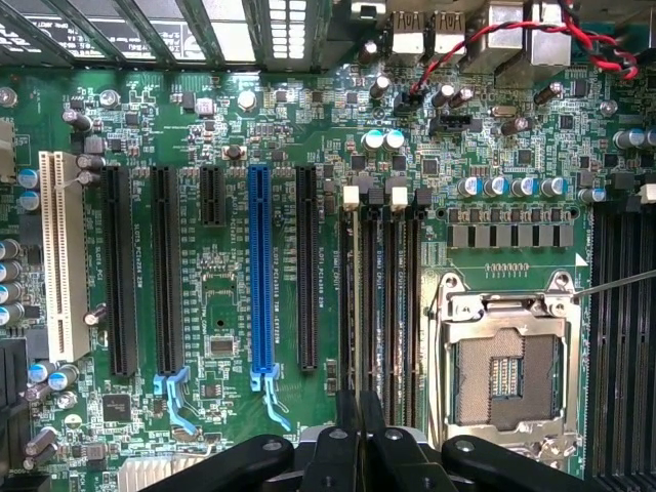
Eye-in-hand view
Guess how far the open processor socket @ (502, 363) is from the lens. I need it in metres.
0.195 metres.
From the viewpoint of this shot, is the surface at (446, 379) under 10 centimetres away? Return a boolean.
False
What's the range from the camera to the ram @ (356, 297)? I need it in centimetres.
18.6 centimetres.
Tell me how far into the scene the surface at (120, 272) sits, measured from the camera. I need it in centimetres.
17.7 centimetres.
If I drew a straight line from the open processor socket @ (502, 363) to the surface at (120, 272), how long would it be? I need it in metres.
0.183 metres.
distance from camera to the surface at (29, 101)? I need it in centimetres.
17.1 centimetres.
